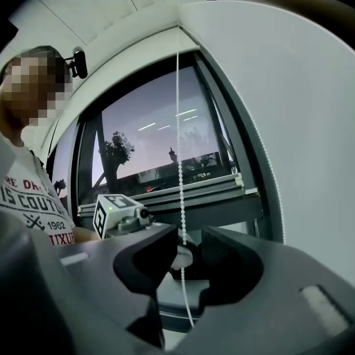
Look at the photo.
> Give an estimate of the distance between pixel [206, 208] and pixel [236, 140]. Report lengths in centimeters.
roughly 20.2 centimeters
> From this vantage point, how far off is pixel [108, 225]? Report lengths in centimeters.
It's 14.0 centimeters away.
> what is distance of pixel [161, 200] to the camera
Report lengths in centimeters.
It's roughly 30.6 centimeters from the lens.
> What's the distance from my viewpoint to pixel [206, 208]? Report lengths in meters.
The depth is 0.269 meters.
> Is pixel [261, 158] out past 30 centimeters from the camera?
Nope
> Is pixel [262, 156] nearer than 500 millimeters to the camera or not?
Yep
